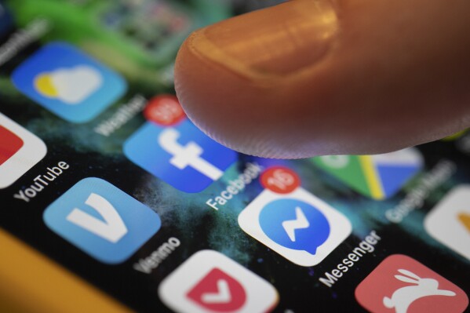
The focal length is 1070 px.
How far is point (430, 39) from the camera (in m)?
0.088
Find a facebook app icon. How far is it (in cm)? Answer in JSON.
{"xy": [179, 155], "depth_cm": 10.8}
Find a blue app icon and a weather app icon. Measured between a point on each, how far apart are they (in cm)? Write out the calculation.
Blue app icon: pixel (101, 220), depth ≈ 9.9 cm
Weather app icon: pixel (68, 82), depth ≈ 11.2 cm
Offset in the image plane ≈ 1.5 cm
Depth offset = 11.2 - 9.9 = 1.3 cm
Straight-line distance = sqrt(offset in the image plane^2 + depth offset^2) = sqrt(1.5^2 + 1.3^2) = 2.0 cm
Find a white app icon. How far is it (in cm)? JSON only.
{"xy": [295, 225], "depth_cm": 10.4}
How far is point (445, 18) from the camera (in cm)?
8.9
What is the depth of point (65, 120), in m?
0.108
